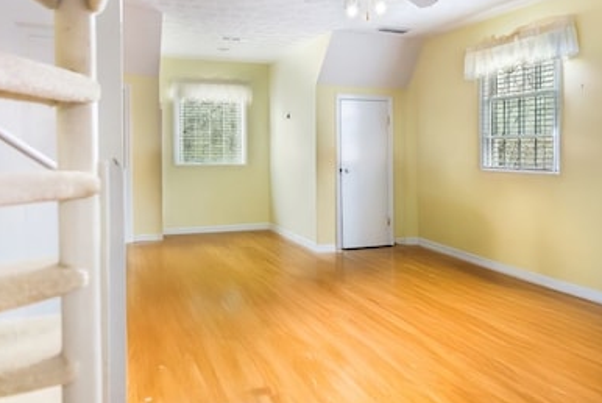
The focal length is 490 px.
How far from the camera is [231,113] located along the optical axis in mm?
7119

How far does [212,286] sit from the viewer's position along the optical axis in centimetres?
445

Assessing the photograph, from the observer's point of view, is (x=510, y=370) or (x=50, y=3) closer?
(x=50, y=3)

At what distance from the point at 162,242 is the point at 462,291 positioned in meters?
3.96

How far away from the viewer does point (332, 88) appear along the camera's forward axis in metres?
5.66

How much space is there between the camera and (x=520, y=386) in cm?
240

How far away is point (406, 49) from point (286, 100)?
6.08 feet

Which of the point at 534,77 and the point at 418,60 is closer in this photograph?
the point at 534,77

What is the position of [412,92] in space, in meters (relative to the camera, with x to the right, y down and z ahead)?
(1.40, -1.35, 5.82)

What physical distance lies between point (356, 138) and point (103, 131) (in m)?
4.24

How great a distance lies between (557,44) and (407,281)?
2399 millimetres

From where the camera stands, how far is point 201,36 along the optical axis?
5.39 m

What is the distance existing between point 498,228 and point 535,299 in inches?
38.2

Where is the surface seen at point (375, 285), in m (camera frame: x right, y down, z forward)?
(0.67, 0.73, 4.35)

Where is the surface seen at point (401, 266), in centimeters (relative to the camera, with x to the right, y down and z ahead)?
(105, 66, 497)

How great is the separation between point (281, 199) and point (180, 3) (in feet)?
10.9

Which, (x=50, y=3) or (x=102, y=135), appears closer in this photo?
(x=50, y=3)

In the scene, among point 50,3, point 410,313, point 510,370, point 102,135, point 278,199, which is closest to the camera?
point 50,3

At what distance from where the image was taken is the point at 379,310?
367cm

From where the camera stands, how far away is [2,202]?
0.78 metres

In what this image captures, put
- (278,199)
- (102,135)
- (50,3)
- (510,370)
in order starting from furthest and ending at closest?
(278,199) → (510,370) → (102,135) → (50,3)

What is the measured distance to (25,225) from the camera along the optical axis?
2.08 m

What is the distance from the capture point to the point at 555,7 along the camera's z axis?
12.0 ft
